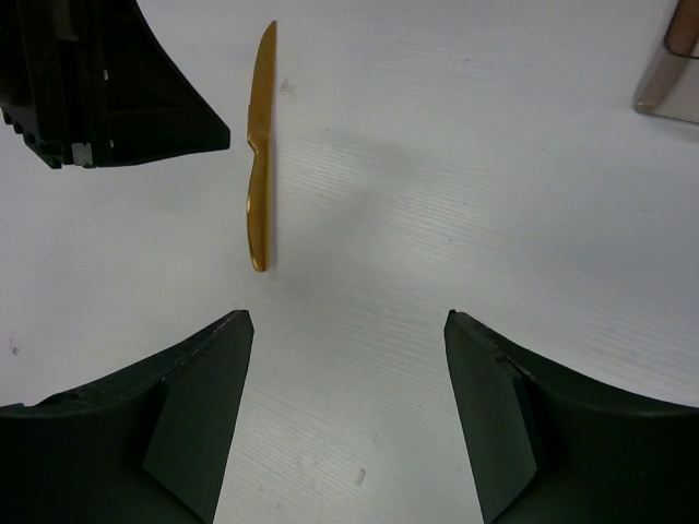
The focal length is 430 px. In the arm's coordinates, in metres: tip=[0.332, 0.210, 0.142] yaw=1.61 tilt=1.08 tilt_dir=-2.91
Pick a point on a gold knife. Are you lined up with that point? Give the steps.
Gold knife: pixel (260, 139)
Going straight down, the gripper lands at: (421, 331)
Gap right in the picture ≈ -0.123 m
Gap up in the picture ≈ 0.153 m
Picture right, in the arm's axes = (cos(yaw), sin(yaw)) = (cos(1.61), sin(1.61)) = (-0.039, 0.999)
Picture up, in the arm's axes = (-sin(yaw), cos(yaw)) = (-0.999, -0.039)
Move = gap right × picture right + gap up × picture up = -0.123 × (-0.039, 0.999) + 0.153 × (-0.999, -0.039) = (-0.148, -0.129) m
Goal = tip + move = (0.332, 0.210) + (-0.148, -0.129) = (0.184, 0.081) m
Distance to move = √((-0.148)² + (-0.129)²) = 0.196 m
Lined up (within 0.02 m)? 0.196 ≥ 0.02, so no
